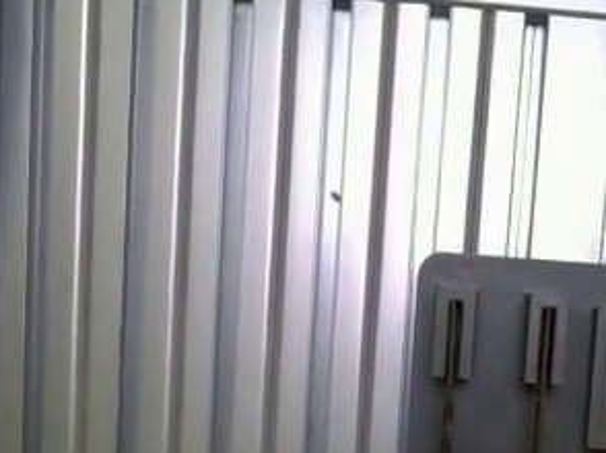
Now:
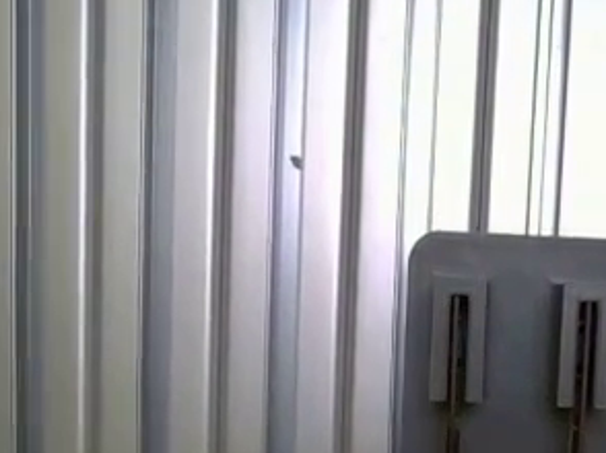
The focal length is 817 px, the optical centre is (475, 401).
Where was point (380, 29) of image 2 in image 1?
[400, 101]
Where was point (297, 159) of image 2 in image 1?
[337, 195]
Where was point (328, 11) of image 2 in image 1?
[362, 86]
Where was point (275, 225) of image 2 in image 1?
[318, 244]
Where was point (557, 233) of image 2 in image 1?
[529, 254]
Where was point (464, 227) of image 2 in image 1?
[460, 248]
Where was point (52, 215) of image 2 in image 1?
[151, 232]
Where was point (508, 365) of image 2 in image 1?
[490, 352]
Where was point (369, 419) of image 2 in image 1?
[386, 390]
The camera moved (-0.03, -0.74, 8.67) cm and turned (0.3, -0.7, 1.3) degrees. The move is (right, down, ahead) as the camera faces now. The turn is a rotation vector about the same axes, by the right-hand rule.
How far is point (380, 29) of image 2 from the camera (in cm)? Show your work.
In image 1: (400, 101)
Lens distortion: small
Corrected for the turn = (400, 101) rotated by (-0.3, 0.7, -1.3) degrees = (403, 108)
Parallax in y = 108 - 29 = 79 px
Pixels from centre = 108 - 401 = -293 px
Depth = (focal length * move down - pixels from centre * move ahead) / parallax = (817 * (-0.74) - (-293) * 8.67) / 79 = (-604.58 - (-2540.31)) / 79 = 1935.73 / 79 = 24.5 cm
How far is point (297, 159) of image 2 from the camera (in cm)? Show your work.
In image 1: (337, 195)
Lens distortion: small
Corrected for the turn = (337, 195) rotated by (-0.3, 0.7, -1.3) degrees = (343, 203)
Parallax in x = 343 - 297 = 46 px
Pixels from centre = 343 - 475 = -132 px
Depth = (focal length * move right - pixels from centre * move ahead) / parallax = (817 * (-0.03) - (-132) * 8.67) / 46 = (-24.51 - (-1144.44)) / 46 = 1119.93 / 46 = 24.3 cm
